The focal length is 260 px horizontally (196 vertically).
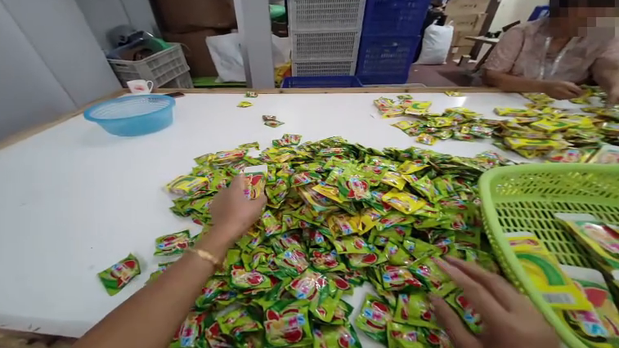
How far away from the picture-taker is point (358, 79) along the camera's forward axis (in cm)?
224.3

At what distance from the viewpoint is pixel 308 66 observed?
84.00 inches

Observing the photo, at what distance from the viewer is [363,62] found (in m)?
2.15

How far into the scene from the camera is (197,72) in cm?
224.2

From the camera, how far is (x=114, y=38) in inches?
63.19

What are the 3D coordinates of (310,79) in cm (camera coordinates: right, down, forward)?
(0.5, -116.2, 226.2)

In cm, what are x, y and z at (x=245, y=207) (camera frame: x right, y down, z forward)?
(-10.0, 6.8, 39.8)

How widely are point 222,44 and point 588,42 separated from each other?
211.1 cm

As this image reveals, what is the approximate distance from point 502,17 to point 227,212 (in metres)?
4.22

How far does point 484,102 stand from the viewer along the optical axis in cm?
103.8

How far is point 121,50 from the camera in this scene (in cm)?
155.2

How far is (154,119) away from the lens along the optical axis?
0.83 m

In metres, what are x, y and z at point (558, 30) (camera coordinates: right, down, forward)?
(0.890, -0.687, 0.940)

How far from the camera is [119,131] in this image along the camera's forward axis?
809 mm

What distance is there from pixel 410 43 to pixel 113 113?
7.493 feet

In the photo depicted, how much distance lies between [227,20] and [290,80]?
81.3cm

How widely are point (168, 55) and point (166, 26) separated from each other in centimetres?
61.8

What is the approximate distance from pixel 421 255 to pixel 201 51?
8.390ft
